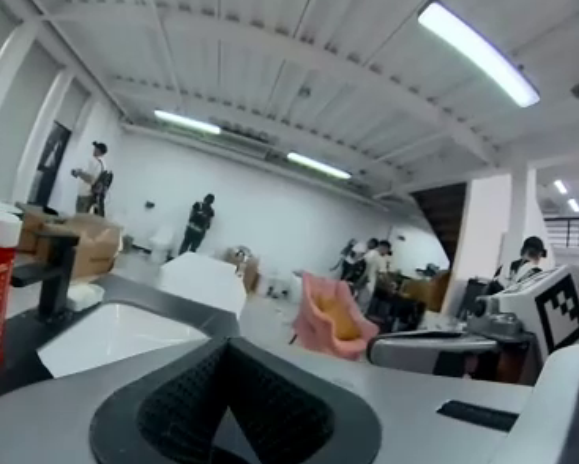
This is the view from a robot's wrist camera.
### Give the depth of the spot at (x=221, y=322) relative to the camera.
Estimated at 0.69m.

### how far away is the black tap from the camera in this shot
The black tap sits about 0.28m away.

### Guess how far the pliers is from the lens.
I'd need a view that shows the pliers, and this one doesn't.

### Depth to the spot at (x=177, y=267), please.
It's 2.03m away.

